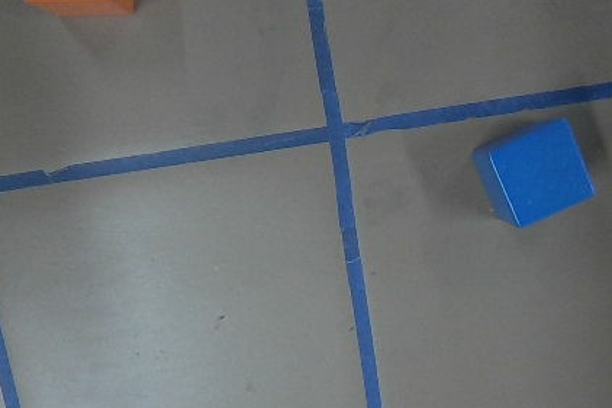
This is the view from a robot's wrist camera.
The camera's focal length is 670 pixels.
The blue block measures 6 cm across.
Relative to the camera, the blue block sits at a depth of 39 cm.
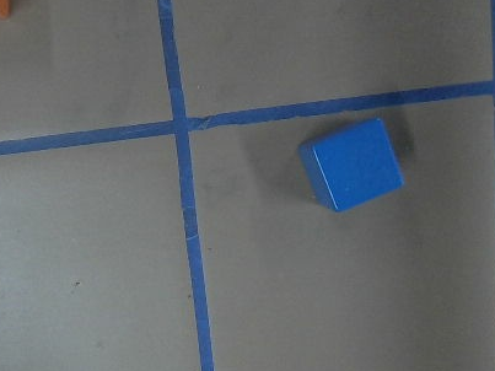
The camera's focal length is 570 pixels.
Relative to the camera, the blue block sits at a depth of 38 cm.
